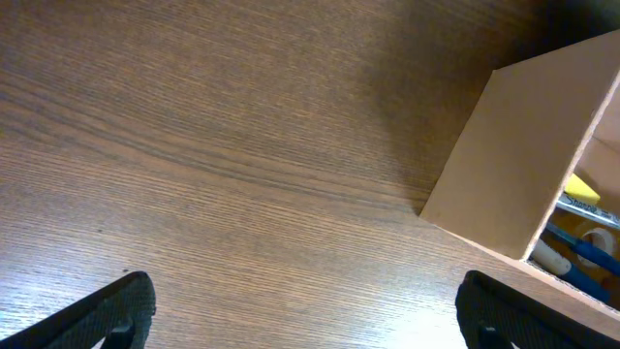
- the blue pen located at (582, 247) approach depth from the fingertips: 12.5 centimeters.
- the blue pen located at (582, 247) L/R of the gripper: Right.
